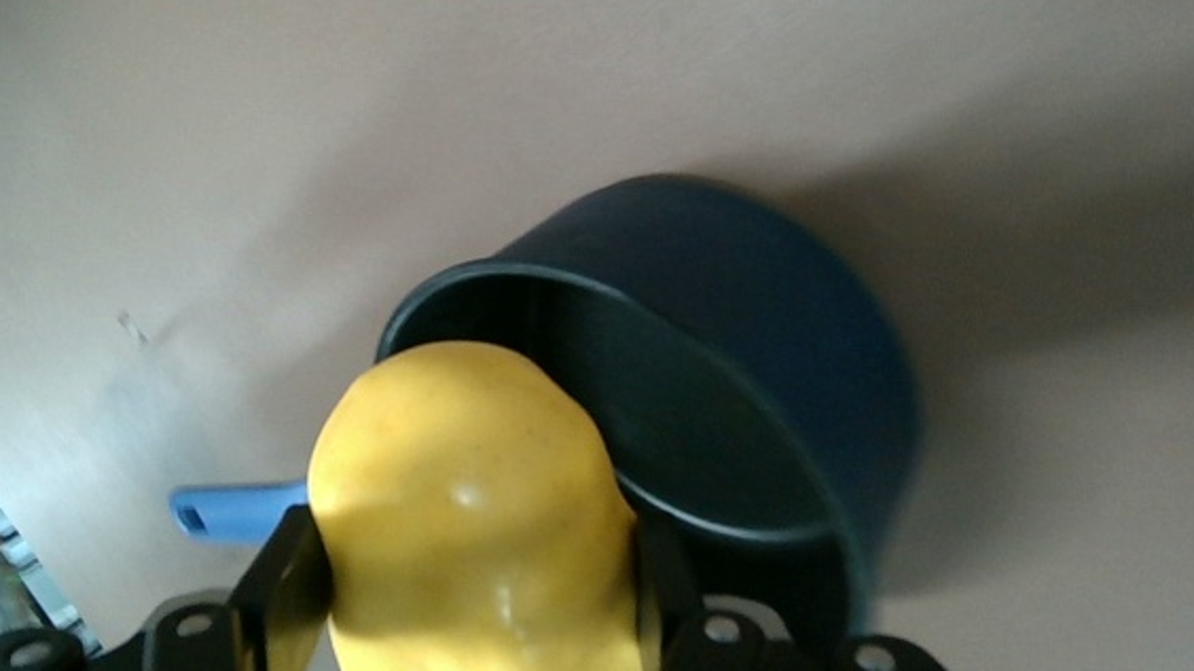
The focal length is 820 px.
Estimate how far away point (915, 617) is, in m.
0.313
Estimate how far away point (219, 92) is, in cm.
42.3
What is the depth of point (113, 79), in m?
0.477
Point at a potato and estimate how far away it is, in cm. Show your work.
Location: (473, 555)
Edges: (332, 577), (632, 531)
Size in the image = √((632 − 332)² + (577 − 531)²) = 304 px
Real size ≈ 5.3 cm
Distance = focal length × real size ÷ size in the image = 820 × 5.3 ÷ 304 = 14.3 cm
